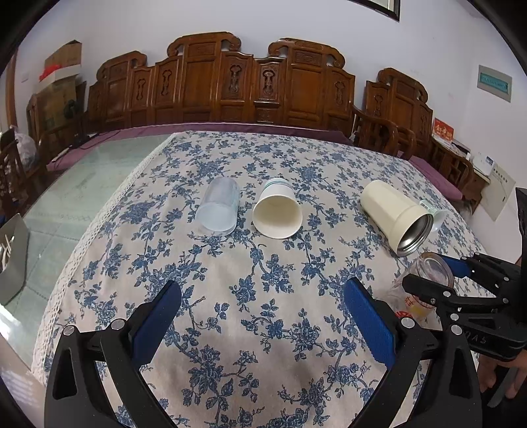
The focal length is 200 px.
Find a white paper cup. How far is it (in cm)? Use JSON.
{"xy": [277, 213], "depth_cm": 27.8}
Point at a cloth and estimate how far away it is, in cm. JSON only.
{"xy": [262, 343], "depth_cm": 18.1}
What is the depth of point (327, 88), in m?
1.080
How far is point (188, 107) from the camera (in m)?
1.124
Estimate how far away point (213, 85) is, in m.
1.067
